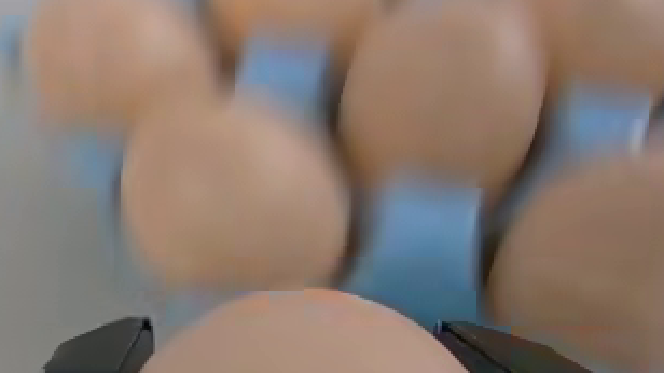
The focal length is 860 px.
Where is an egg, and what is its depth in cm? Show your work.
Pixel: (443, 91)
Endpoints: (346, 79), (543, 93)
Size in pixels = √((543 - 346)² + (93 - 79)²) = 197 px
True size ≈ 3.7 cm
Depth = focal length × true size / size in pixels = 860 × 3.7 / 197 = 16.2 cm
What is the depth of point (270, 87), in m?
0.160
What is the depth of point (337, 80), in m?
0.168
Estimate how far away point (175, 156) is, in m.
0.139
